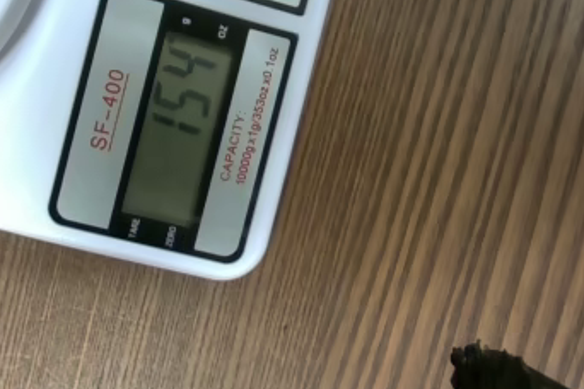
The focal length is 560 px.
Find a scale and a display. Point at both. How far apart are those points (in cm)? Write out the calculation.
Scale: pixel (62, 106), depth ≈ 15.0 cm
Display: pixel (195, 62), depth ≈ 15.4 cm
Gap in the image plane ≈ 3.8 cm
Depth gap = 15.4 - 15.0 = 0.4 cm
Straight-line distance = √(gap in the image plane² + depth gap²) = √(3.8² + 0.4²) = 3.8 cm
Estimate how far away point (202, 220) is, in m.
0.16
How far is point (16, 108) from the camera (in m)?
0.15
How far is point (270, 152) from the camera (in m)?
0.16
